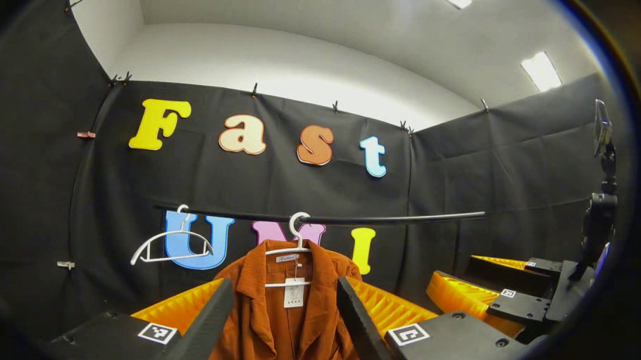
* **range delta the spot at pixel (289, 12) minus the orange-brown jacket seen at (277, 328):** 1.20 meters
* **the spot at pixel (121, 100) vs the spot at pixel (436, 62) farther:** The spot at pixel (436, 62)
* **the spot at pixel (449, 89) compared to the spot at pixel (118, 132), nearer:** The spot at pixel (118, 132)
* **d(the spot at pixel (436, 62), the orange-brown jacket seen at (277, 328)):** 2.76 meters
